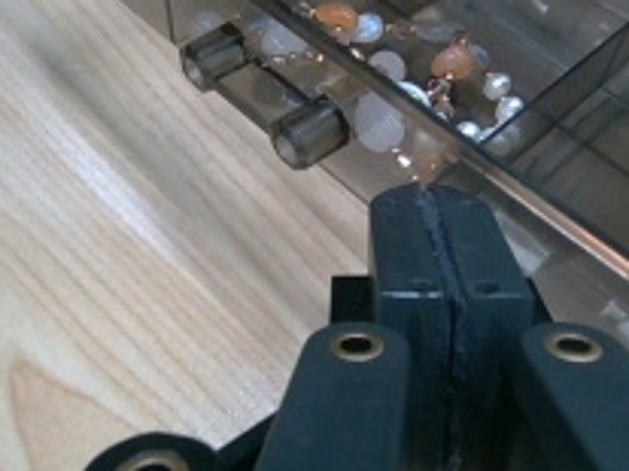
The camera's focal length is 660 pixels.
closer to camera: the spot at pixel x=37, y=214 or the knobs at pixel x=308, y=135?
The knobs at pixel x=308, y=135

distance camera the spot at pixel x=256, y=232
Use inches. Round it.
Around 7 in

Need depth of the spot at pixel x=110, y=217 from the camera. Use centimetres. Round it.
Around 17 cm

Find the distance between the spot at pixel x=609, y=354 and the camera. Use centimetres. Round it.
Around 7 cm

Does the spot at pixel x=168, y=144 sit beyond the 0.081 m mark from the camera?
Yes

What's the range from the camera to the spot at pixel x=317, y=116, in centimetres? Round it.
Around 11 cm

